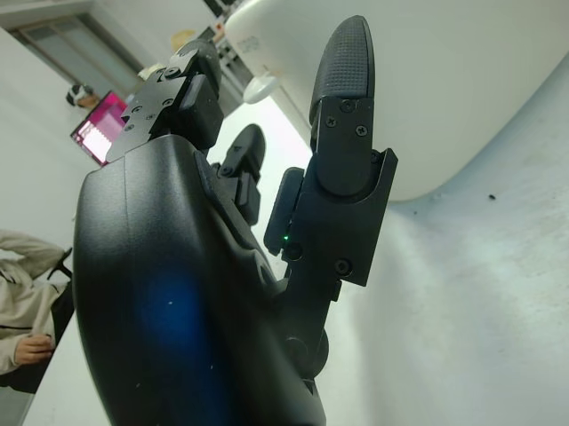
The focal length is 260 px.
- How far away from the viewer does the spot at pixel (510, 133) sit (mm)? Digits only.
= 168
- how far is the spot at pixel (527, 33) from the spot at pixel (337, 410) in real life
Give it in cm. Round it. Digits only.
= 24
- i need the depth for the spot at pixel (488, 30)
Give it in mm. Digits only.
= 142
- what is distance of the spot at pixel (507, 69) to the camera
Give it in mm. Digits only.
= 153
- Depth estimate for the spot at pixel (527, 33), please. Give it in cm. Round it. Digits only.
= 15
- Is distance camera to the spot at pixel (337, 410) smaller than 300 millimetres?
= yep
